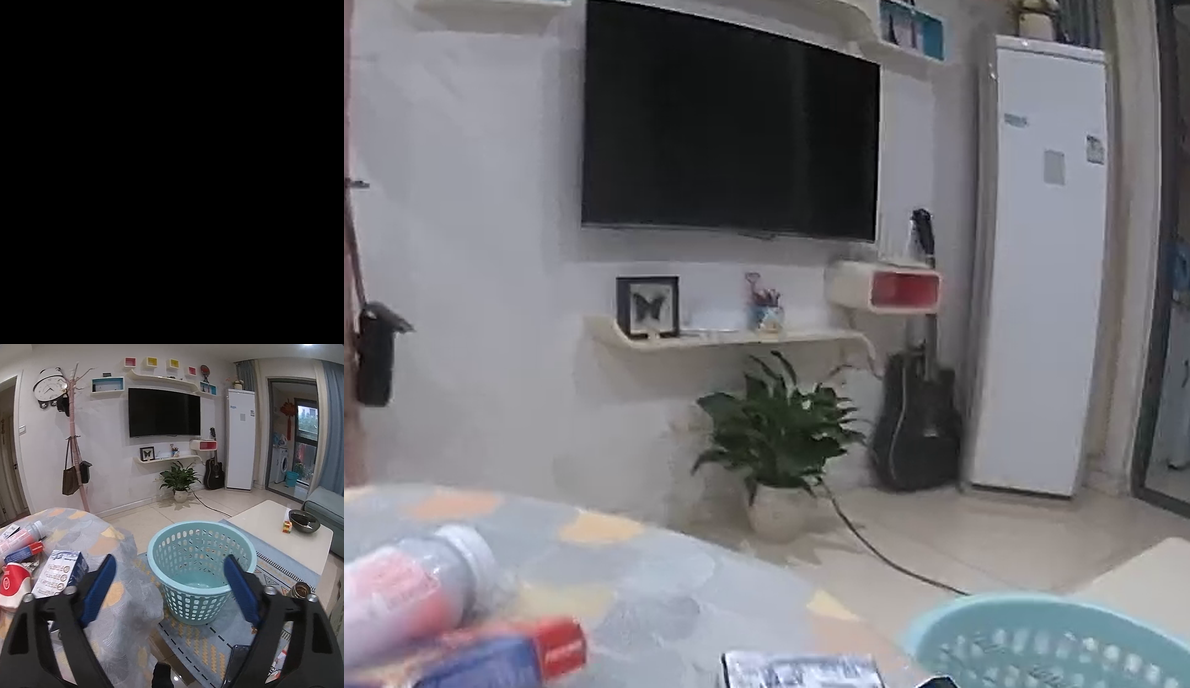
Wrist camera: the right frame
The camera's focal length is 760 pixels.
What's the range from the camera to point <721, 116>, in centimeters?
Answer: 209.1 cm from the camera.
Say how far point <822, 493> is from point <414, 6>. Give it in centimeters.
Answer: The distance is about 192.2 cm.
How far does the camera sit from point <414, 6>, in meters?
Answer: Depth: 1.578 m.
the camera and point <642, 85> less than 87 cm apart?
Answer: No.
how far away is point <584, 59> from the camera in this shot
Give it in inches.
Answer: About 71.5 in.
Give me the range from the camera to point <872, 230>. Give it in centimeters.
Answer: Close to 252.2 cm.
